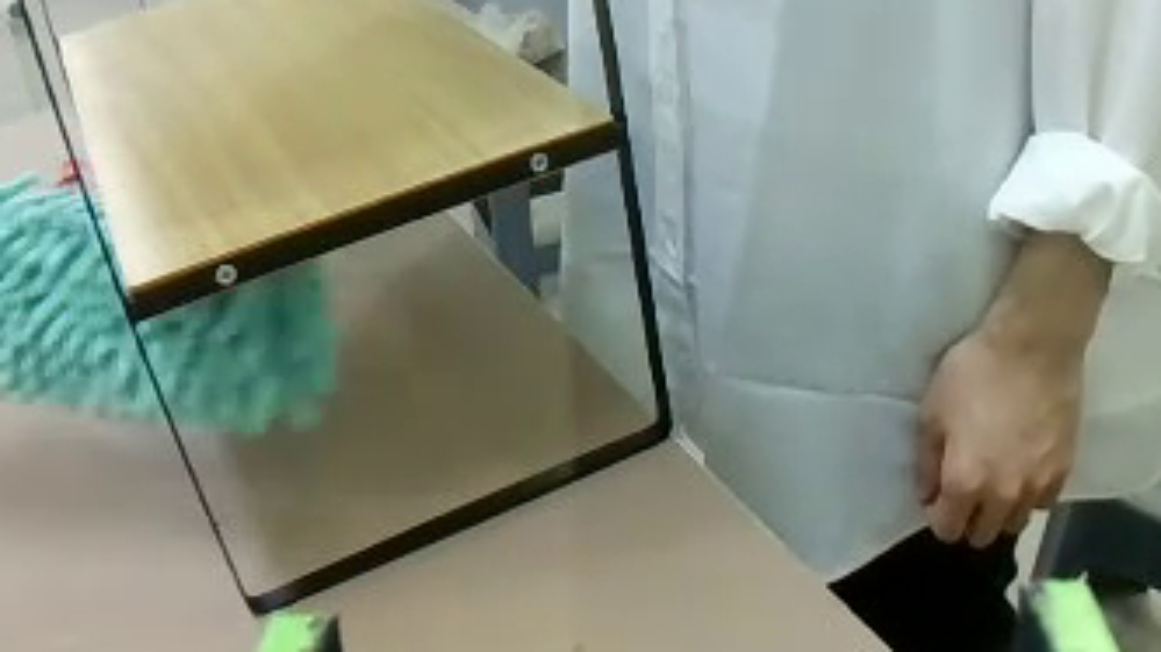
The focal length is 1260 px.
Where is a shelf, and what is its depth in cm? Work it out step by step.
Position in the image: (298, 99)
Edge pixels: (96, 179), (488, 42)
Size in pixels = √((488 - 96)² + (179 - 42)²) = 415 px
Real size ≈ 20.1 cm
Depth = focal length · real size / size in pixels = 1260 · 20.1 / 415 = 61.0 cm
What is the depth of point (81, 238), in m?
0.53
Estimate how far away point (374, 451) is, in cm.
60.1
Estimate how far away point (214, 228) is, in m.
0.47
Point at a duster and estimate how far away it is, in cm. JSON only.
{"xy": [5, 291], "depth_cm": 52.7}
